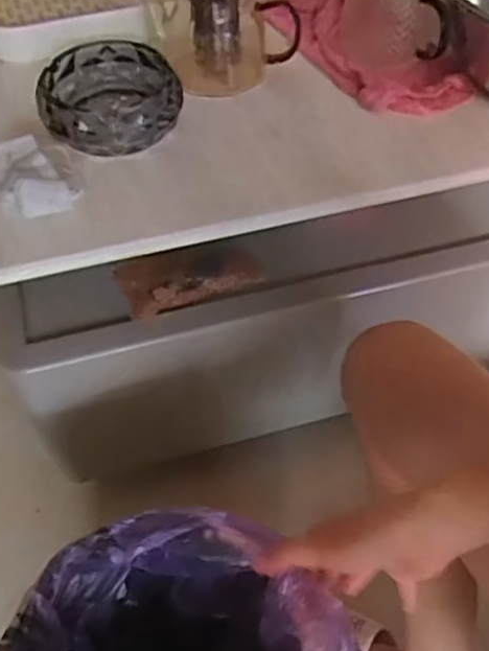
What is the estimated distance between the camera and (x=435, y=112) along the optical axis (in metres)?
0.64

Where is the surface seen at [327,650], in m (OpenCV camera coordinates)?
(0.056, 0.218, 0.441)

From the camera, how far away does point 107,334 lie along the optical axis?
0.66m

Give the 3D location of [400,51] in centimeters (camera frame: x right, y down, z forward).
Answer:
(15.8, -27.5, 69.0)

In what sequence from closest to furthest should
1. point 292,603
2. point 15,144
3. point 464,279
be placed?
point 292,603 < point 15,144 < point 464,279

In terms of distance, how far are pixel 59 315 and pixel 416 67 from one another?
0.43 meters

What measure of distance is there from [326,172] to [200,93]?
173 millimetres

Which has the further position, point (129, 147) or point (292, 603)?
point (129, 147)

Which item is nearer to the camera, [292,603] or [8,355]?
[292,603]

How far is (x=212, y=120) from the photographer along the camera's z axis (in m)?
0.64

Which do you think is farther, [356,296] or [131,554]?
[356,296]

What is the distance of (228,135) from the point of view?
0.62 metres

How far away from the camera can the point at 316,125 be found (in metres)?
0.63

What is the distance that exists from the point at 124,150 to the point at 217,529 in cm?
33.4

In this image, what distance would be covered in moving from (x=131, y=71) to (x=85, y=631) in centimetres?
50.7

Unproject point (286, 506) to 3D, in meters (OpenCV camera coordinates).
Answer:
(0.057, 0.246, 0.900)

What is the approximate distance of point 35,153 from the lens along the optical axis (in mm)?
553

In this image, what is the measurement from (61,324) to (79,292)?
0.122 feet

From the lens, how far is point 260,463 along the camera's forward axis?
90.5 cm

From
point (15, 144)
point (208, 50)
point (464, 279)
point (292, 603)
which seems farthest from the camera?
point (464, 279)

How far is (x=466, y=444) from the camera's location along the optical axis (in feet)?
1.52

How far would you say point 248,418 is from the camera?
0.82 metres

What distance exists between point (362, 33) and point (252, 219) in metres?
0.28
